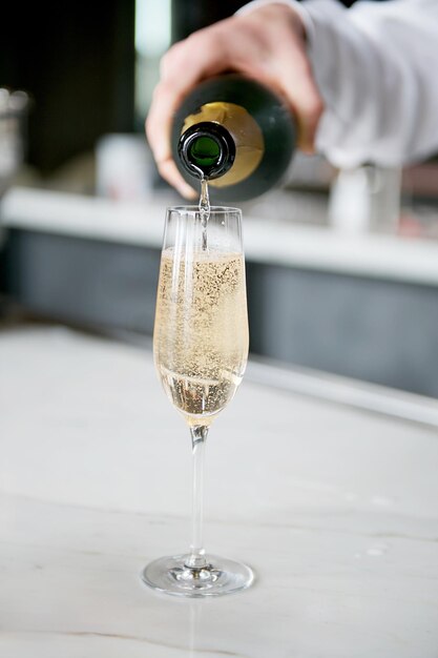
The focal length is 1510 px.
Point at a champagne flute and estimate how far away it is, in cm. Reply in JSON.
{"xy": [200, 367], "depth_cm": 86.3}
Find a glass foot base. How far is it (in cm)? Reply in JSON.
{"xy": [197, 577], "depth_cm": 88.1}
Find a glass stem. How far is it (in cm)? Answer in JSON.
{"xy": [197, 498], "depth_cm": 88.7}
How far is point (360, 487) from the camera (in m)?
1.04
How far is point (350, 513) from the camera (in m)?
0.99
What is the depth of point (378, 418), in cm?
121.8
